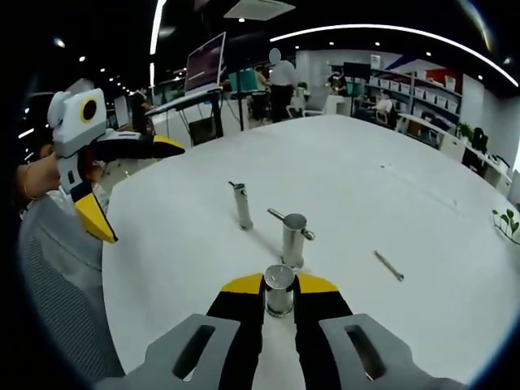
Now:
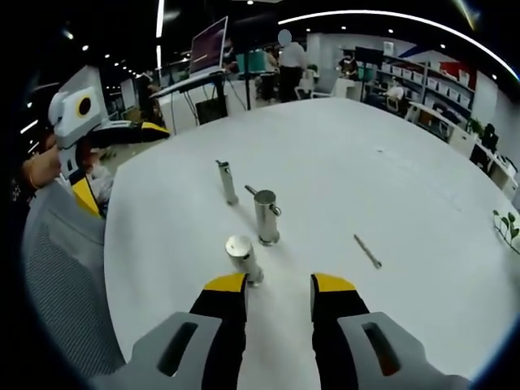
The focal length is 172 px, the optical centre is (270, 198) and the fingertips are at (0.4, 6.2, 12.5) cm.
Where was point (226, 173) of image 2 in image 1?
[242, 195]
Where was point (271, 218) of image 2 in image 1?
[299, 244]
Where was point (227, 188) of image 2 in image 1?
[242, 212]
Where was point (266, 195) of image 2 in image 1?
[295, 219]
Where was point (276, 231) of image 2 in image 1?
[301, 256]
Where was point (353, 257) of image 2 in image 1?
[375, 273]
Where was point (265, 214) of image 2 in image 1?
[293, 240]
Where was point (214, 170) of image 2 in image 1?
[225, 192]
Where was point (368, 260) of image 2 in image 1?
[390, 274]
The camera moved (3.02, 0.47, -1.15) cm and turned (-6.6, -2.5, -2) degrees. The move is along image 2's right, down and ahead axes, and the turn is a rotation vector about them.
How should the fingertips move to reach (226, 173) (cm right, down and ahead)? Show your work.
Same point in image 1: (242, 195)
Lens distortion: small
With the camera's turn undone = (242, 195) rotated by (6.6, 2.5, 2) degrees = (250, 174)
Disparity in x = 250 - 226 = 24 px
Pixels from centre = 250 - 270 = -20 px
Depth = (focal length · move right - pixels from centre · move ahead) / disparity = (172 · 3.02 - (-20) · (-1.15)) / 24 = (519.44 - 23) / 24 = 496.44 / 24 = 20.7 cm
Right of the camera ≈ -5.5 cm
Down from the camera ≈ -3.1 cm
From the fingertips = (right, down, depth) - fingertips = (-5.5, -3.1, 20.7) - (0.4, 6.2, 12.5) = (-5.9, -9.3, 8.2) cm
Is that point where the fingertips would close? no
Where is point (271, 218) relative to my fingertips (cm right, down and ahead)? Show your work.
Same point in image 1: (299, 244)
Lens distortion: small
With the camera's turn undone = (299, 244) rotated by (6.6, 2.5, 2) degrees = (305, 225)
Disparity in x = 305 - 271 = 34 px
Pixels from centre = 305 - 270 = 35 px
Depth = (focal length · move right - pixels from centre · move ahead) / disparity = (172 · 3.02 - 35 · (-1.15)) / 34 = (519.44 - (-40.25)) / 34 = 559.69 / 34 = 16.5 cm
Right of the camera = (x - centre x) · depth / focal length = (271 - 270) · 16.5 / 172 = 0.1 cm
Down from the camera = (y - centre y) · depth / focal length = (218 - 198) · 16.5 / 172 = 1.9 cm
From the fingertips = (right, down, depth) - fingertips = (0.1, 1.9, 16.5) - (0.4, 6.2, 12.5) = (-0.3, -4.3, 4.0) cm
Is that point where the fingertips would close? no
